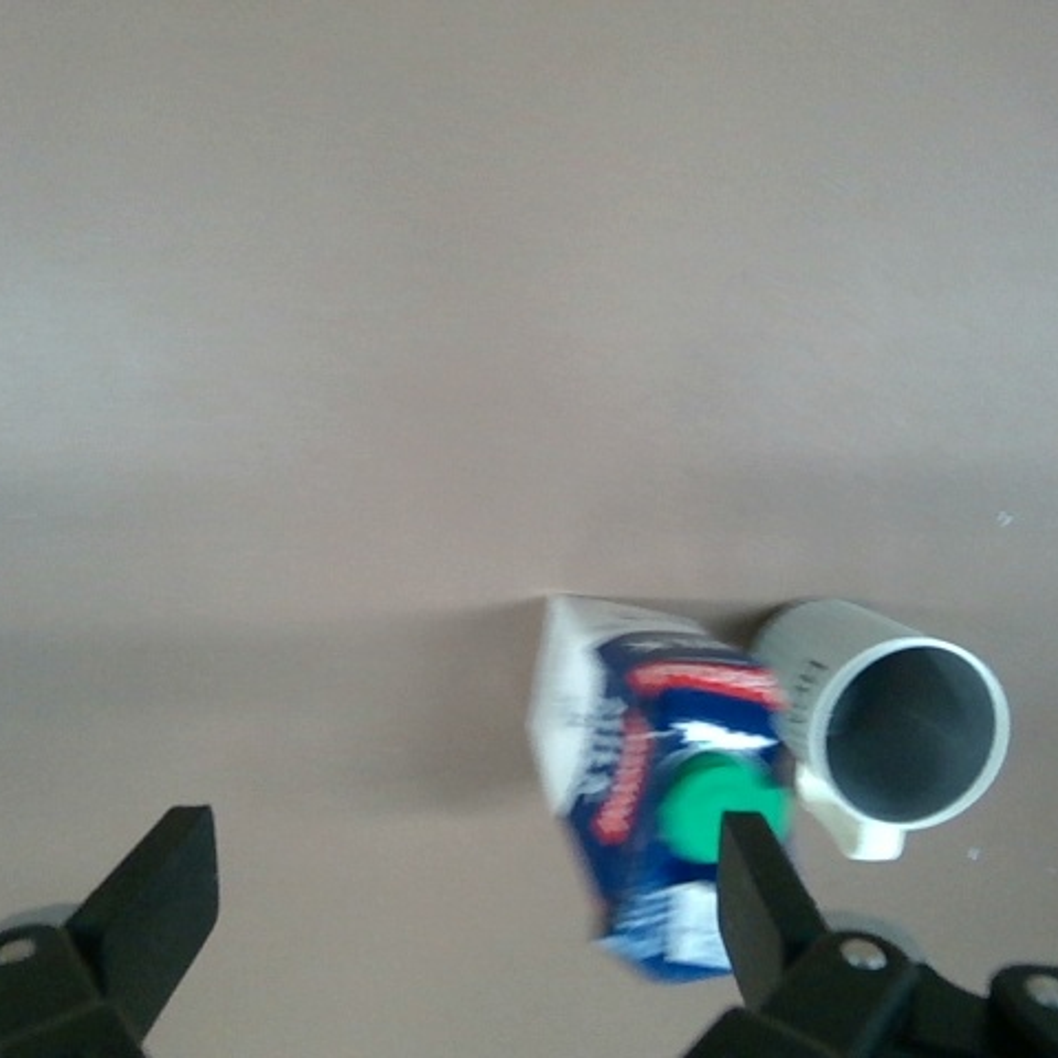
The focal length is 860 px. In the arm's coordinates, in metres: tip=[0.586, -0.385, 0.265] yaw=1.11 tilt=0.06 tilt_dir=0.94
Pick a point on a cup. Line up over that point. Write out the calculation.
Cup: pixel (893, 726)
Spot straight below the gripper: (471, 610)
Offset right in the picture ≈ 0.207 m
Offset up in the picture ≈ -0.059 m
Picture right, in the arm's axes = (cos(yaw), sin(yaw)) = (cos(1.11), sin(1.11)) = (0.445, 0.896)
Picture up, in the arm's axes = (-sin(yaw), cos(yaw)) = (-0.896, 0.445)
Move = offset right × picture right + offset up × picture up = 0.207 × (0.445, 0.896) + (-0.059) × (-0.896, 0.445) = (0.145, 0.159) m
Goal = tip + move = (0.586, -0.385) + (0.145, 0.159) = (0.731, -0.226) m
Distance to move = √(0.145² + 0.159²) = 0.215 m
Lined up to begin with (within 0.02 m)? 0.215 ≥ 0.02, so no
